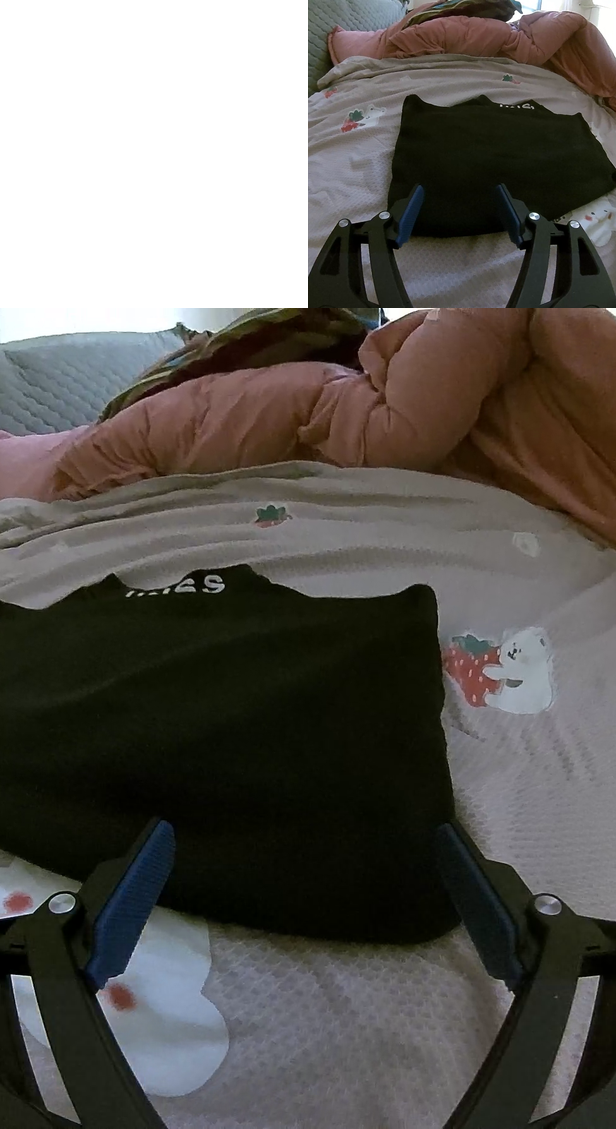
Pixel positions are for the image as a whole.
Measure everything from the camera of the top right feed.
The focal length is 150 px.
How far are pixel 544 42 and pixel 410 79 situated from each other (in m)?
0.508

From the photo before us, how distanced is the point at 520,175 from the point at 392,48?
0.544 m

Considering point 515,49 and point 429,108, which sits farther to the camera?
point 515,49

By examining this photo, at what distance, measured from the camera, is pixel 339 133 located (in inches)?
7.96

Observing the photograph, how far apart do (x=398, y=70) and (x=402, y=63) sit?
0.115 feet

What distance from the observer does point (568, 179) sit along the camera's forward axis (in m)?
0.160

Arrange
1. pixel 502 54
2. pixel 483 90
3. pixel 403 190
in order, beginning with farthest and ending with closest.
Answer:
1. pixel 502 54
2. pixel 483 90
3. pixel 403 190

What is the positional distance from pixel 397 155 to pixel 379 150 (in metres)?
0.051

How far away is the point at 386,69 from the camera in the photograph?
0.384 meters

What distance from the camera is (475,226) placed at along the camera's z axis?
123 millimetres

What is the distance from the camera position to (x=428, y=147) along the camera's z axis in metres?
0.173

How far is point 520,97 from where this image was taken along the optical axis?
13.03 inches

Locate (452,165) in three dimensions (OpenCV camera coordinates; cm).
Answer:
(-1.1, 1.3, 15.5)

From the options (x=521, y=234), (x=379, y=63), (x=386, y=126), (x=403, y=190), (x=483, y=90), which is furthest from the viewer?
(x=379, y=63)

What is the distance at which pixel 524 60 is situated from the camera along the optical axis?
0.437m

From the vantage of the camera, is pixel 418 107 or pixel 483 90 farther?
pixel 483 90

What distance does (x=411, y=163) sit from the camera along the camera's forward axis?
0.510ft

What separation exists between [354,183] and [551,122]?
357 millimetres

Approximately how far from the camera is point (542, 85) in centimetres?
41.7

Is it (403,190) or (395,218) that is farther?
(403,190)

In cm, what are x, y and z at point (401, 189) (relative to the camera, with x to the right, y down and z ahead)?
(-6.0, 3.6, 13.5)

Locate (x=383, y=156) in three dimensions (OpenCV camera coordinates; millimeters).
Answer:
(-107, 4, 182)

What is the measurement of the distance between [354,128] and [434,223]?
0.734 feet
